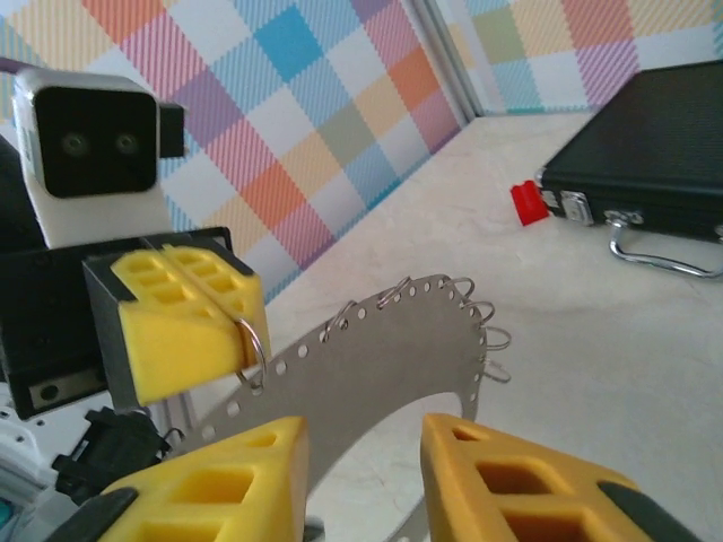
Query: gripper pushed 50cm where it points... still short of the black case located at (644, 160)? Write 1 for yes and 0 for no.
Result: 0
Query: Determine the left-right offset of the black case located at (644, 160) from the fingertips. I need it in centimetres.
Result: right 26.2
